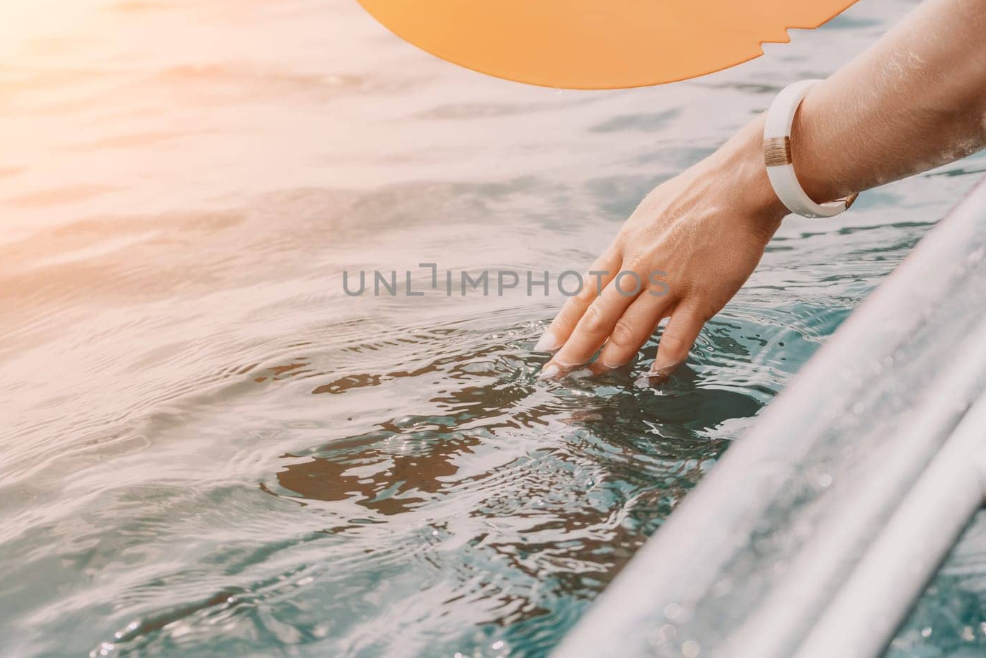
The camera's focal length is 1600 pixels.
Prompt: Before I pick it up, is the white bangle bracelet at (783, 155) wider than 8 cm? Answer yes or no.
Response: No

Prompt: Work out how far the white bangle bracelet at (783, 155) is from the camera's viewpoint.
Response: About 82.4 cm

